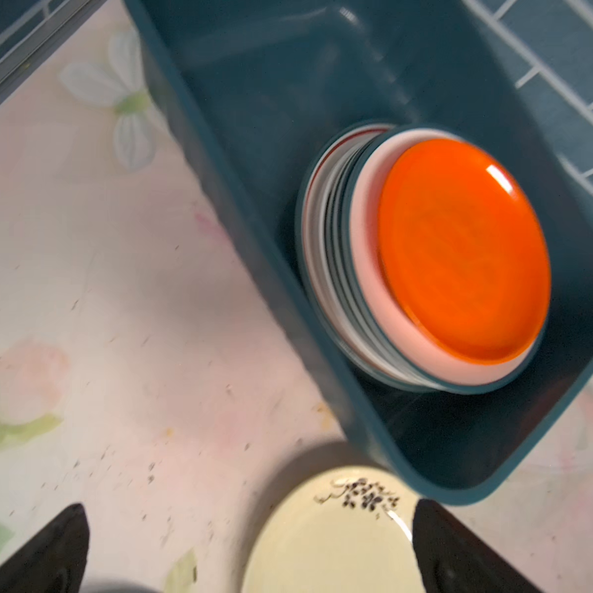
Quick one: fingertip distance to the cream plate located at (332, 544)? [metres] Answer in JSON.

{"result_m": 0.163}

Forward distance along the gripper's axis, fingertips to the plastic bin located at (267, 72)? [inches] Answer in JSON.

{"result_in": 10.8}

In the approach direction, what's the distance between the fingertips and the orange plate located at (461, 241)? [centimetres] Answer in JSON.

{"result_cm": 17.7}

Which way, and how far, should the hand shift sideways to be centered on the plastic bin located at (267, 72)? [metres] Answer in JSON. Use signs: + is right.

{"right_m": 0.019}

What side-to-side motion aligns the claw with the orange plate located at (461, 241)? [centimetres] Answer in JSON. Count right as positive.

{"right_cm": 15.7}

